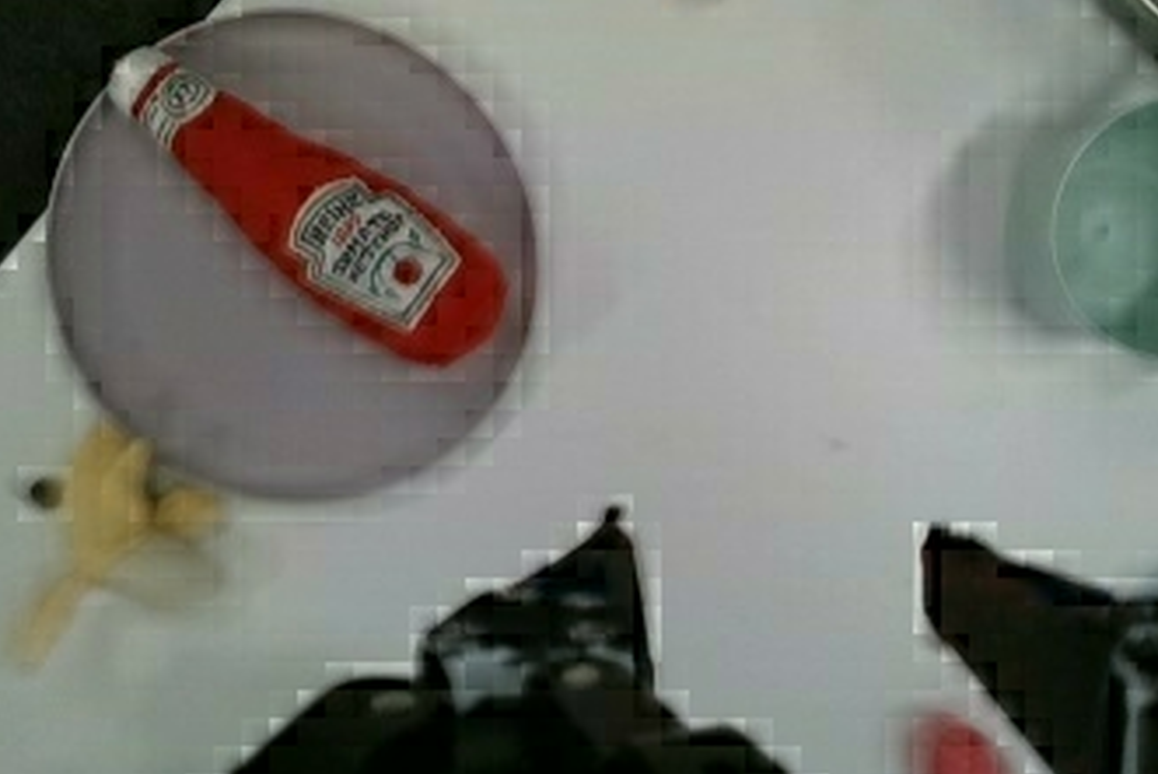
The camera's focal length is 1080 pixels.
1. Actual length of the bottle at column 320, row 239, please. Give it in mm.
220mm
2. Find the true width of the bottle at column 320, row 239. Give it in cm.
5.7cm
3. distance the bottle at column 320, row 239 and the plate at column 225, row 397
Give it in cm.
10.3cm
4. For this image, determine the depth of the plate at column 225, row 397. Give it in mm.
529mm
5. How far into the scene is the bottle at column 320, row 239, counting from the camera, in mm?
482mm
